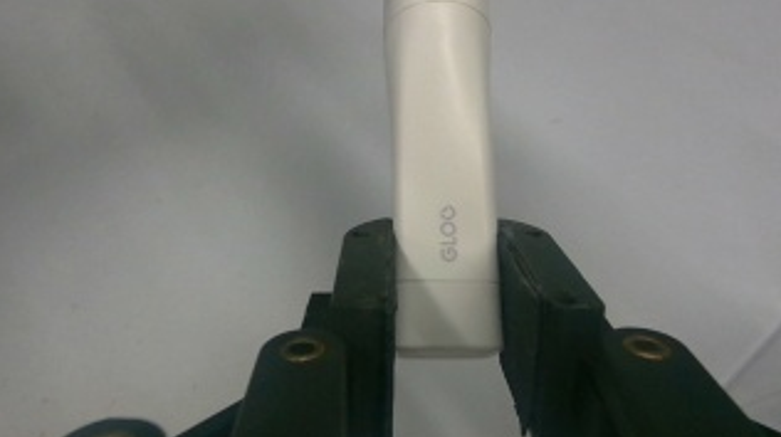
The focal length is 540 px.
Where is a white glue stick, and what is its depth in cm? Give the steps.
Location: (441, 149)
Endpoints: (393, 149), (490, 146)
Size in pixels = √((490 − 393)² + (149 − 146)²) = 97 px
Physical size ≈ 1.6 cm
Distance from the camera = focal length × physical size / size in pixels = 540 × 1.6 / 97 = 8.9 cm
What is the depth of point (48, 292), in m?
0.169
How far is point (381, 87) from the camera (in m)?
0.205
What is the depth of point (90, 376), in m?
0.155
